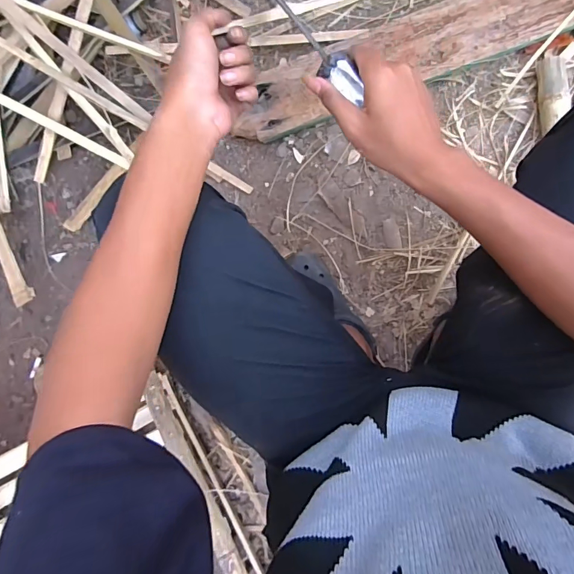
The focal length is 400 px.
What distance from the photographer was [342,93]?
0.347 meters

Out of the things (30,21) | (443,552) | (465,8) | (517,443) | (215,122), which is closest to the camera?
(443,552)

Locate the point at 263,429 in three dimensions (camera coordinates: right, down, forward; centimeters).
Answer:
(-2.0, 14.2, 44.6)

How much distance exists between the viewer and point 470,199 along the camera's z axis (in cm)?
30.8

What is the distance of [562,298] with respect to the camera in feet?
0.966

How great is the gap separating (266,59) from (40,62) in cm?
38.9

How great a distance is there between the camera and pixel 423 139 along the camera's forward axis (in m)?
0.320

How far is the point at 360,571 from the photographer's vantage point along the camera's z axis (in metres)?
0.292

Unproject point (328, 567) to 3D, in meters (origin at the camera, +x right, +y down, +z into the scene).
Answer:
(0.032, 0.189, 0.306)

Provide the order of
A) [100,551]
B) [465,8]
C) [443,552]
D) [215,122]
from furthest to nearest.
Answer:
[465,8] → [215,122] → [443,552] → [100,551]

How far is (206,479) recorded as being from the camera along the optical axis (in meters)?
0.789

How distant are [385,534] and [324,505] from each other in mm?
58

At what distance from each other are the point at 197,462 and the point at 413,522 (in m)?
0.556

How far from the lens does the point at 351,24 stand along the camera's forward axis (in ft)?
2.207

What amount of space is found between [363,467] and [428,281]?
0.409 meters

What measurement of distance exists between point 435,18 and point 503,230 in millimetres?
494

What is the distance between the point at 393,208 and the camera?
27.61 inches

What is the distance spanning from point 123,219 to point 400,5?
655 millimetres

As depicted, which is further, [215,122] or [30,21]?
[30,21]

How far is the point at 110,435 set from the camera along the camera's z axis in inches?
12.21

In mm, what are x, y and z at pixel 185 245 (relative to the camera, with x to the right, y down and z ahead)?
(-84, -39, 355)

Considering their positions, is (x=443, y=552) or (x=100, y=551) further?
(x=443, y=552)

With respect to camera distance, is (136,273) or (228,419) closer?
(136,273)
